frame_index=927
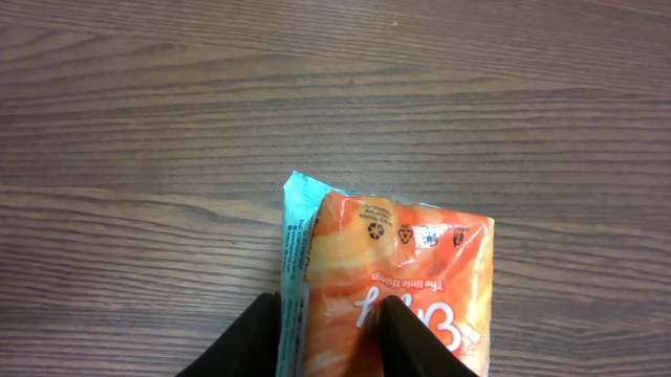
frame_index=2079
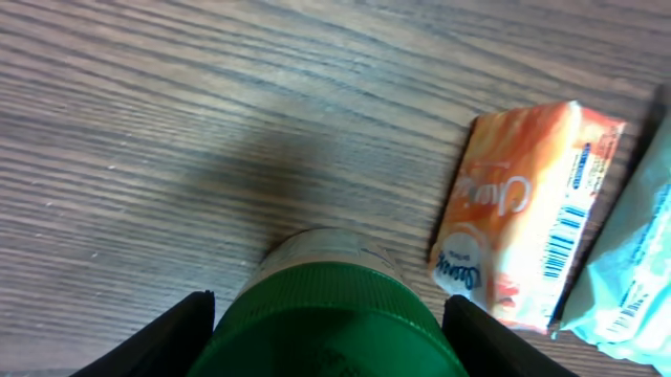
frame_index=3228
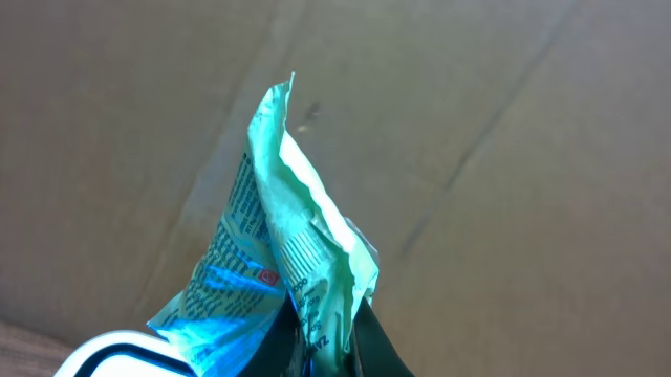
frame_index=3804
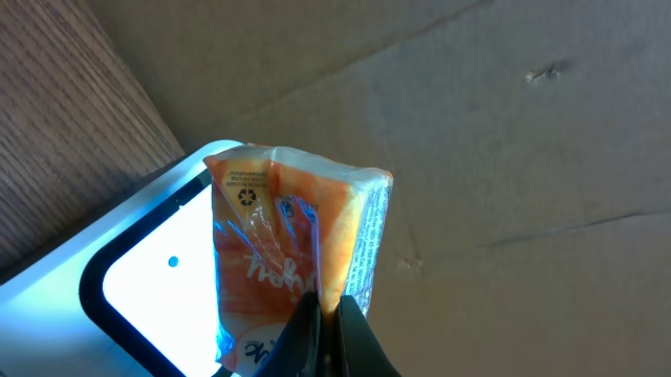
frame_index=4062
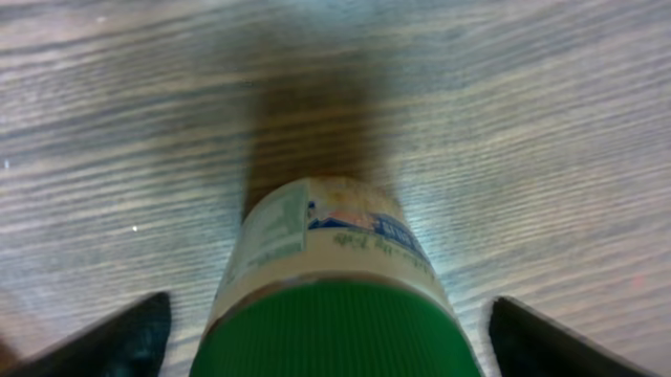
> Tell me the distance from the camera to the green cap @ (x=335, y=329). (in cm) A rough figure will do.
6
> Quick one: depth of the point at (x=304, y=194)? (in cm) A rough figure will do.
11
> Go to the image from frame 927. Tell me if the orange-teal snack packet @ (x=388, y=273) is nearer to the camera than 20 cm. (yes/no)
Yes
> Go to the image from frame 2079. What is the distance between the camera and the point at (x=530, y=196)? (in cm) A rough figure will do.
11
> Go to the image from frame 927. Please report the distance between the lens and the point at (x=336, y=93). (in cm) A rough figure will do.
26
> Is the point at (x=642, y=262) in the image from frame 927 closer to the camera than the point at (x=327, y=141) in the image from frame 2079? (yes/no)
No
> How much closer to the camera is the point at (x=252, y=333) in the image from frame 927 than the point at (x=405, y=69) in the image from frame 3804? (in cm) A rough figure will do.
13
